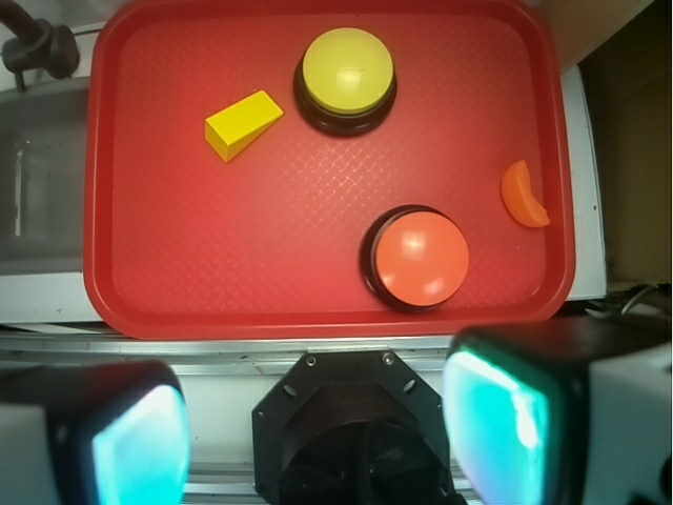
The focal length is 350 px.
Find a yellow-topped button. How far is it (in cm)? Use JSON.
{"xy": [347, 72], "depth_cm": 26.0}
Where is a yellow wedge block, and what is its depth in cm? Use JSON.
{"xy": [243, 123], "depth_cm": 27.2}
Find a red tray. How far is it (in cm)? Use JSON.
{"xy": [148, 274], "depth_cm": 27.8}
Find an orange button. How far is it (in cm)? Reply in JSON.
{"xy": [421, 258], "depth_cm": 25.2}
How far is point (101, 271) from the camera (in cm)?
26.8
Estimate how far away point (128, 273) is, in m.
0.278
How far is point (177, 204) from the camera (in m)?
0.281
